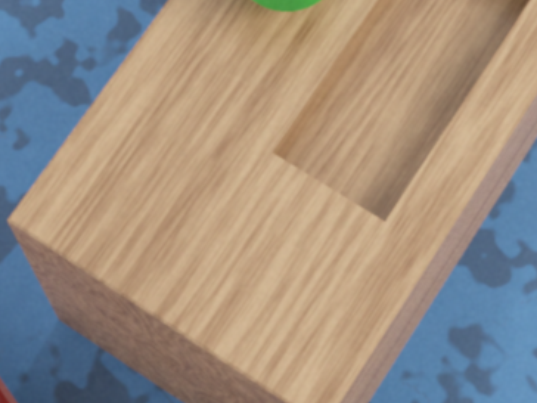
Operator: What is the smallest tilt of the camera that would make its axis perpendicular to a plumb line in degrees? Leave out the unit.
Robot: 72
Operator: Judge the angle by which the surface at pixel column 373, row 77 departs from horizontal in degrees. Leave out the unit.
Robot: 0
